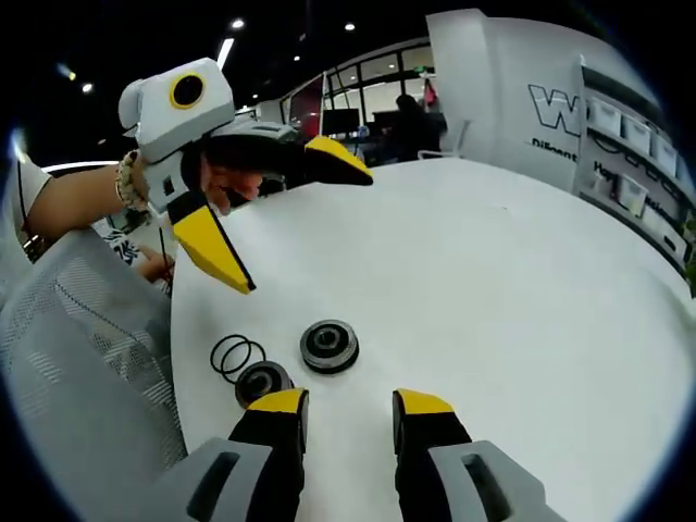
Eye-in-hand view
Query: What's the depth to pixel (181,331)?
A) 124 millimeters B) 201 millimeters
Result: B
Query: Depth estimate for pixel (492,345), please.
A) 156 millimeters B) 99 millimeters
Result: A
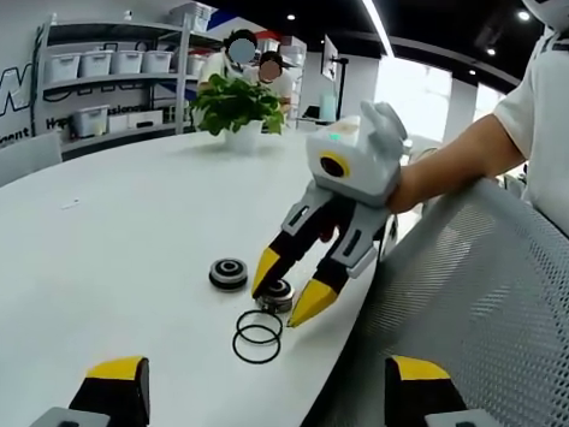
Query: What's the depth to pixel (212,288)?
A) 132 millimeters B) 266 millimeters
Result: B
Query: Depth estimate for pixel (449,58), please.
A) 7516 millimeters B) 3770 millimeters
Result: B
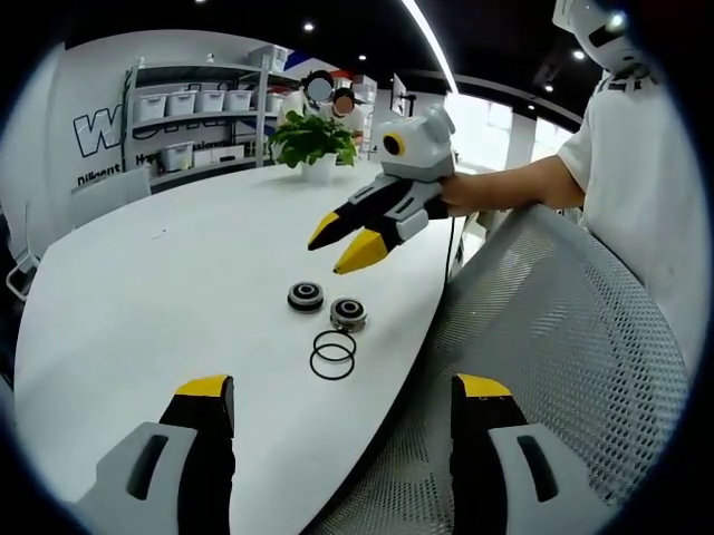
Query: What's the depth to pixel (503,210)?
A) 275 millimeters B) 153 millimeters C) 86 millimeters
Result: A
Query: Depth estimate for pixel (481,157), please.
A) 6186 millimeters B) 4370 millimeters
Result: B
